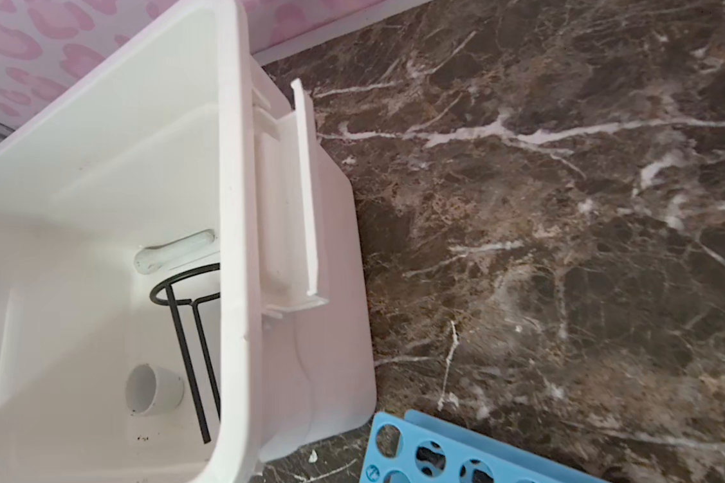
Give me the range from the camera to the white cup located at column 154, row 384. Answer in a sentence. Measured from the camera, the white cup located at column 154, row 384 is 373 millimetres away.
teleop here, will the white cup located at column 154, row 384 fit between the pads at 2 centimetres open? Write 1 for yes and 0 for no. 0
